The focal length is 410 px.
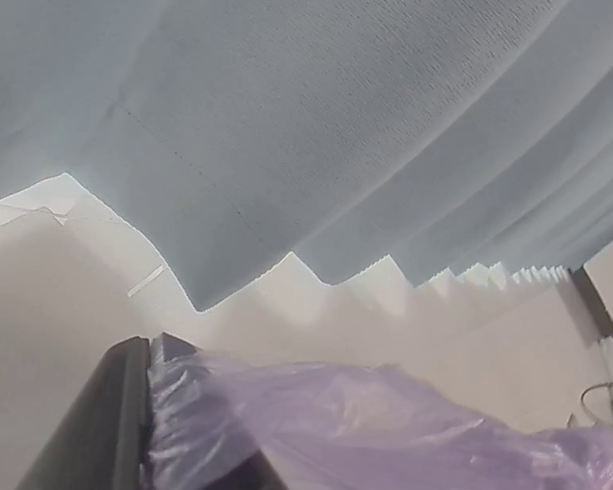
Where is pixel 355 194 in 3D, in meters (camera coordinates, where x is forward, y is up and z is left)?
(0.256, 0.029, -0.030)

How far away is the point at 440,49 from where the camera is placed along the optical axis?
20.0 cm

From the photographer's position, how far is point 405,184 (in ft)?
1.24

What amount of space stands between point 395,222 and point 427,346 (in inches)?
9.09

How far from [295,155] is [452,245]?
403 millimetres

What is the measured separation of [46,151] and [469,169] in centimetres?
33.7

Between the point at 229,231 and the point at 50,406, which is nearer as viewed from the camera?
the point at 50,406

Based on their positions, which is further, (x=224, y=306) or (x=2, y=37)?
(x=224, y=306)

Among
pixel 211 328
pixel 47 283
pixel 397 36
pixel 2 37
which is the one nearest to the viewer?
pixel 2 37

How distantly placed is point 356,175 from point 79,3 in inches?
6.94

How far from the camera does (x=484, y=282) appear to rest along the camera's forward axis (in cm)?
81.2

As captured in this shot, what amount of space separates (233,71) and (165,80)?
1.82 inches

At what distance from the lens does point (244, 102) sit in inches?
9.00

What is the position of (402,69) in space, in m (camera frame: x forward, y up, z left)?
(0.208, 0.086, -0.054)

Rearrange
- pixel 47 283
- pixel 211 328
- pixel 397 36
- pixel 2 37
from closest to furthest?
1. pixel 2 37
2. pixel 397 36
3. pixel 47 283
4. pixel 211 328

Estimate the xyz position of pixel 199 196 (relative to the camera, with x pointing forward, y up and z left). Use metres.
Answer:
(0.271, 0.032, 0.071)

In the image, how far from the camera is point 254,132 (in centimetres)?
23.8

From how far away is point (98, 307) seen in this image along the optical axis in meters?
0.28

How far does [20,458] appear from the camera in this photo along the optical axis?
192mm

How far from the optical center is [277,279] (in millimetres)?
469

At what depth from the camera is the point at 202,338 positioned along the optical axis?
347 mm

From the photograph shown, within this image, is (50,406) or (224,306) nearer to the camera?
(50,406)

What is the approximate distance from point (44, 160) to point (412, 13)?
0.24 m
